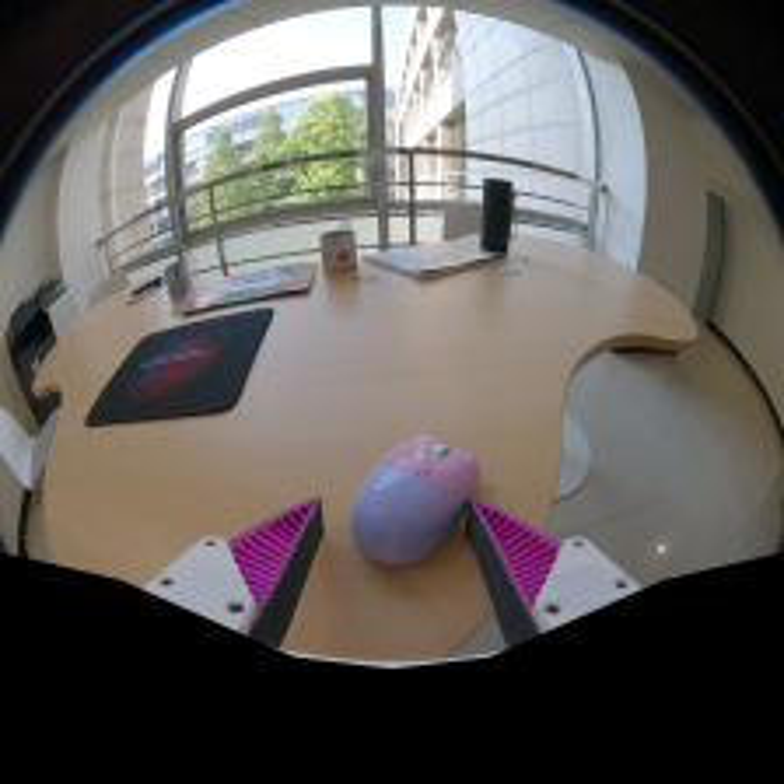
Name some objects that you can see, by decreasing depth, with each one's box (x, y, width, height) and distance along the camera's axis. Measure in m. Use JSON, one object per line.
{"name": "white chair", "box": [441, 203, 42, 39], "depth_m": 1.318}
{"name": "white chair", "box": [556, 413, 36, 87], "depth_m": 1.128}
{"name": "magazine", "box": [364, 242, 140, 34], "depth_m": 0.633}
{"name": "black cylindrical speaker", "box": [480, 178, 34, 74], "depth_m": 0.633}
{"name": "small box", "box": [161, 259, 31, 56], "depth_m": 0.581}
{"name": "magazine", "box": [182, 262, 136, 53], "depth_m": 0.566}
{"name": "small box", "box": [322, 231, 35, 42], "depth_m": 0.544}
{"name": "black mouse pad", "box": [88, 308, 185, 119], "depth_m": 0.342}
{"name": "pink and purple mouse", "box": [354, 434, 126, 130], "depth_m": 0.163}

